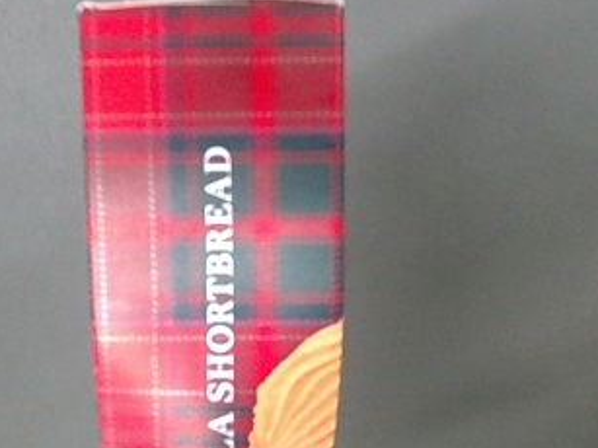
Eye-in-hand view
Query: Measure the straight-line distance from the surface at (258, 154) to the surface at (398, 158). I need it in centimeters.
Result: 33.4
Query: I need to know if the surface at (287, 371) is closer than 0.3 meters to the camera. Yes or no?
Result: yes
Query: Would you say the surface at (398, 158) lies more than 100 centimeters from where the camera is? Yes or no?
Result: no
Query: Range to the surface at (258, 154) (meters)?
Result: 0.115
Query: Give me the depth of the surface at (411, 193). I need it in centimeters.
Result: 44.8
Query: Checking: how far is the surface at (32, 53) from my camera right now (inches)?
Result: 15.8
